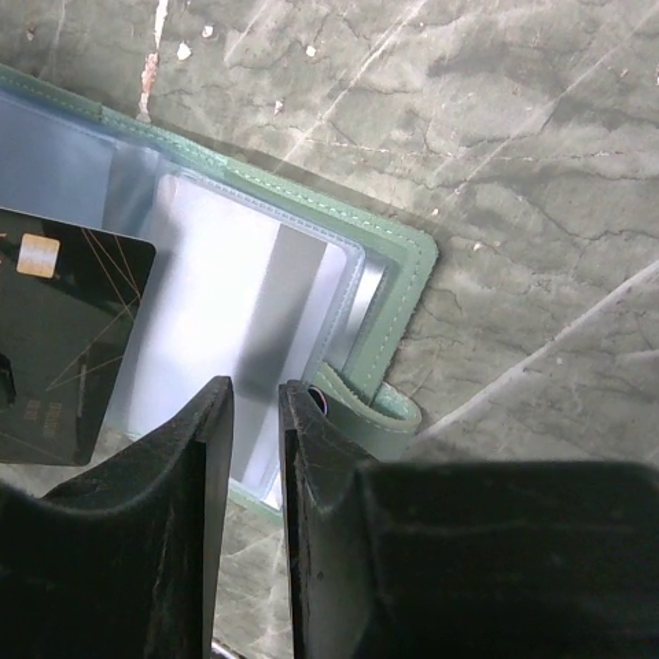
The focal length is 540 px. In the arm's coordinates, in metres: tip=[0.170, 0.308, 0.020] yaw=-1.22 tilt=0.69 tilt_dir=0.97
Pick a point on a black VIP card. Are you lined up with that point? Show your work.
Black VIP card: at (44, 291)
Where the gripper would land if lowered vertically: (276, 376)
Gap right in the image ≈ -0.051 m
Gap up in the image ≈ 0.027 m
Image right, in the arm's axes = (cos(yaw), sin(yaw)) = (cos(-1.22), sin(-1.22)) = (0.344, -0.939)
Image up, in the arm's axes = (-sin(yaw), cos(yaw)) = (0.939, 0.344)
Move = gap right × image right + gap up × image up = -0.051 × (0.344, -0.939) + 0.027 × (0.939, 0.344) = (0.008, 0.057) m
New position = tip + move = (0.170, 0.308) + (0.008, 0.057) = (0.178, 0.365) m
Distance to move = √(0.008² + 0.057²) = 0.058 m
Lined up (within 0.02 m)? 0.058 ≥ 0.02, so no
